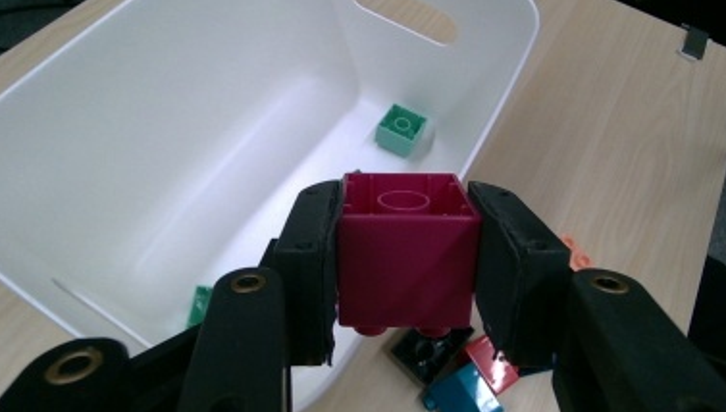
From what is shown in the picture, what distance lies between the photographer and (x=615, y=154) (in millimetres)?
364

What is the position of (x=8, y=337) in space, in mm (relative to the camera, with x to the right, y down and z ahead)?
(-229, 85, 273)

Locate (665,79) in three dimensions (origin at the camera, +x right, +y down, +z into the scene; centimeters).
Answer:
(30.3, -12.6, 40.7)

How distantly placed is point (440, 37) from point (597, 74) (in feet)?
0.528

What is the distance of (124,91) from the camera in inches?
9.04

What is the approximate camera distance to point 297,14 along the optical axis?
31.5 centimetres

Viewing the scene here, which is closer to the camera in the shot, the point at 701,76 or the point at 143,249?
the point at 143,249

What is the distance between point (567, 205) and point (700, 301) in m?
0.164

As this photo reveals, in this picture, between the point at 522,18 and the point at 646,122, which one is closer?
the point at 522,18

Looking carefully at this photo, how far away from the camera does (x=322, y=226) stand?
80mm

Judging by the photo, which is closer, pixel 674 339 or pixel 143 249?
pixel 674 339

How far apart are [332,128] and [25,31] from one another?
142.6 centimetres

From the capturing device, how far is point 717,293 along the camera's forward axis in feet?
1.232

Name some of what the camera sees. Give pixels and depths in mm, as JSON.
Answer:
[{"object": "pale green brick", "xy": [403, 131], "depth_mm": 332}, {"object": "magenta brick", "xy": [403, 255], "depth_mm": 86}]

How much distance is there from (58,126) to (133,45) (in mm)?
56

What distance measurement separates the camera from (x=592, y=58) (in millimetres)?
415

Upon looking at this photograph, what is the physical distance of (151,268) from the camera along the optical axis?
0.947 feet

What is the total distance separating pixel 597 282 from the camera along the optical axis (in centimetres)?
6.7
